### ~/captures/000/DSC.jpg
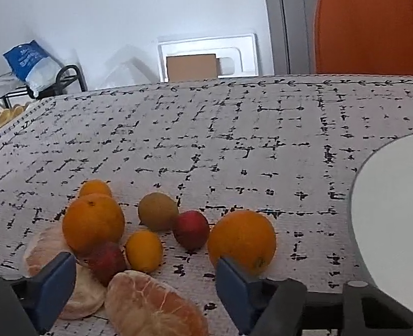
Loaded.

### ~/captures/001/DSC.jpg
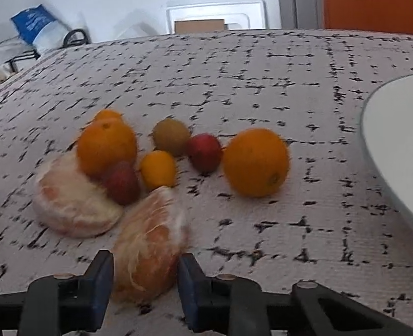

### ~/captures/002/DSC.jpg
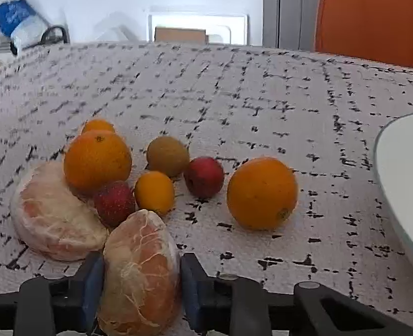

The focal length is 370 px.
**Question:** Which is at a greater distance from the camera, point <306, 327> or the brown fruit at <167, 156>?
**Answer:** brown fruit at <167, 156>

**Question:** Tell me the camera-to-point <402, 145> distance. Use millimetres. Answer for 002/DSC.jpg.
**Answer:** 215

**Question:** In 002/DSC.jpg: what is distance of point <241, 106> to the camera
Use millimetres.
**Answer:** 321

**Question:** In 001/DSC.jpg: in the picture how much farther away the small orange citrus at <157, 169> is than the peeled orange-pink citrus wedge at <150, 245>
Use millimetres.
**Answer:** 80

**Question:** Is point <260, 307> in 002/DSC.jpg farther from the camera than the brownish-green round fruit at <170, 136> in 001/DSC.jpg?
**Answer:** No.

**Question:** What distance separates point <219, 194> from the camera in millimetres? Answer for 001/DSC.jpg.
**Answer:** 220

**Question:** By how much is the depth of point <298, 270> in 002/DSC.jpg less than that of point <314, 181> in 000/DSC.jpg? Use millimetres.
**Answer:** 98

